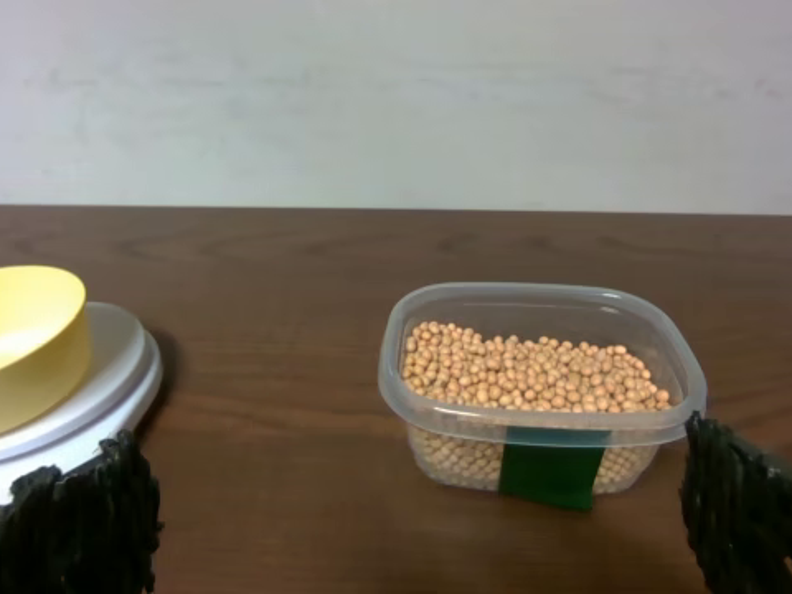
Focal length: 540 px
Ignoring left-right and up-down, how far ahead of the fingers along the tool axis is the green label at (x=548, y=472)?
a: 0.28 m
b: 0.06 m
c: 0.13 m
c
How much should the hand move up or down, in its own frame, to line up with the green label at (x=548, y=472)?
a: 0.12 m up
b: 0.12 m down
b
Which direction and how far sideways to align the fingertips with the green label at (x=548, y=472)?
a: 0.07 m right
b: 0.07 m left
a
